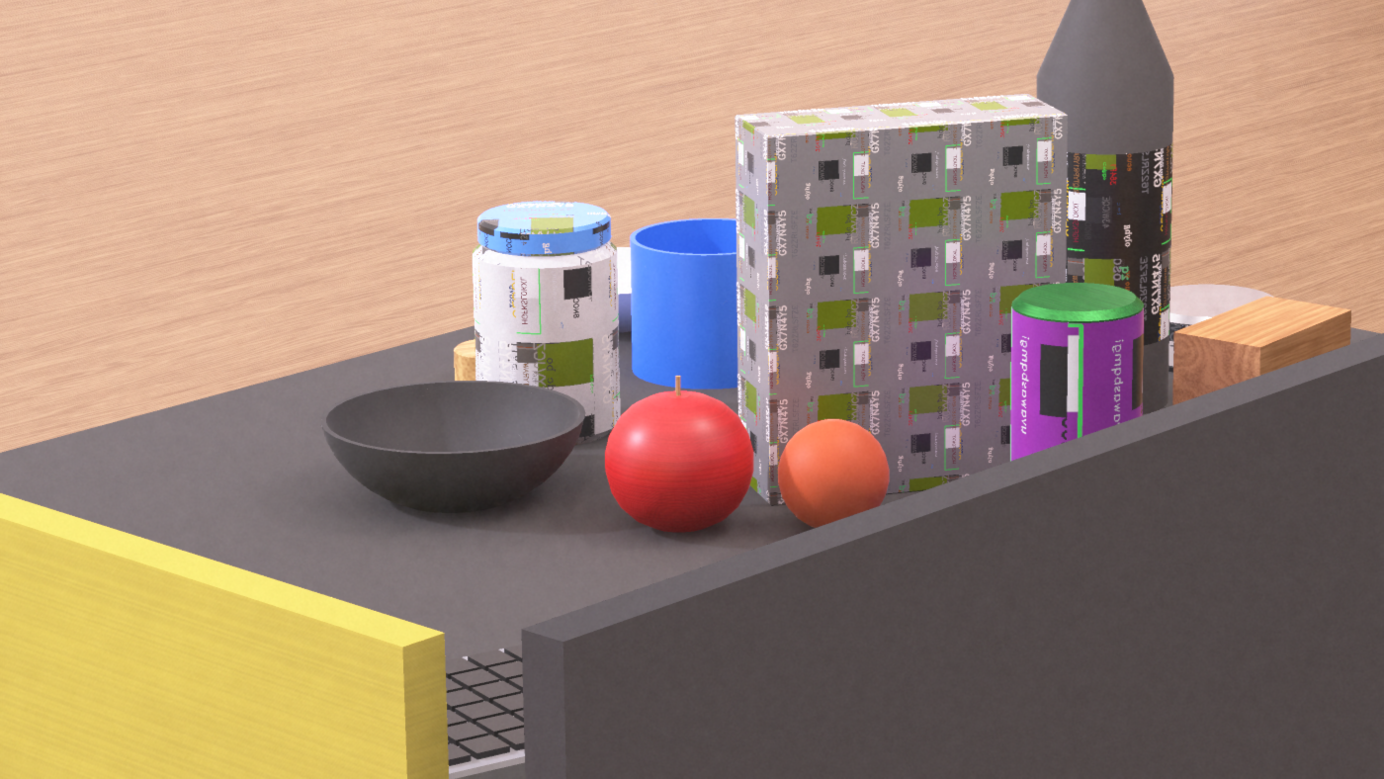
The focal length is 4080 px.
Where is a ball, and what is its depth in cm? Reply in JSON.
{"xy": [832, 472], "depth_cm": 204.9}
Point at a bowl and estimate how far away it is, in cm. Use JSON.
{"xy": [453, 428], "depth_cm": 219.7}
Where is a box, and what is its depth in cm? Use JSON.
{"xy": [893, 274], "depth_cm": 210.8}
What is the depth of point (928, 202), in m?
2.103
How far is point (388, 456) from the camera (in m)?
2.079
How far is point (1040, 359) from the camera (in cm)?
202.8
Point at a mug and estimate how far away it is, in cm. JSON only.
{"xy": [685, 303], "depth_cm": 233.1}
